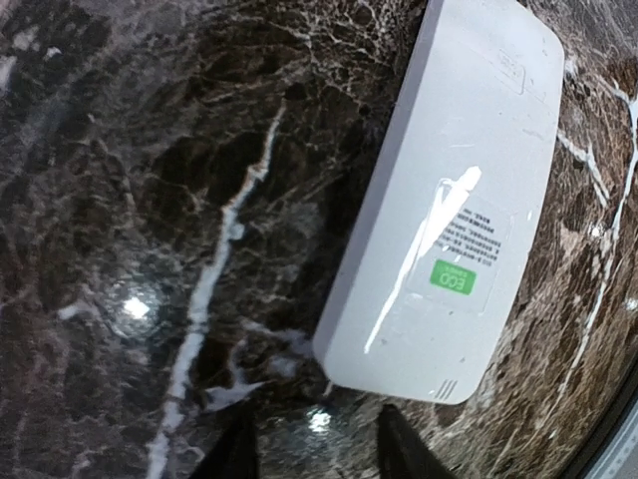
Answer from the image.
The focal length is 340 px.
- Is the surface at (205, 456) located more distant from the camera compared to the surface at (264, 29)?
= No.
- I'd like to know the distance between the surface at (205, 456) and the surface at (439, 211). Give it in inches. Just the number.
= 3.3
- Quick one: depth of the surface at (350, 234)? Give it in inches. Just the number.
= 3.8
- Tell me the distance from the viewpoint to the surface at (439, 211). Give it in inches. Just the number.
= 3.3
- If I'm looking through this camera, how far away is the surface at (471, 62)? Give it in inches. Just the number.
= 3.2
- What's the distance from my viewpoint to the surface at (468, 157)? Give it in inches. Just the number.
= 3.3
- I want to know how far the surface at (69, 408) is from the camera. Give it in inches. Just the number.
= 3.4
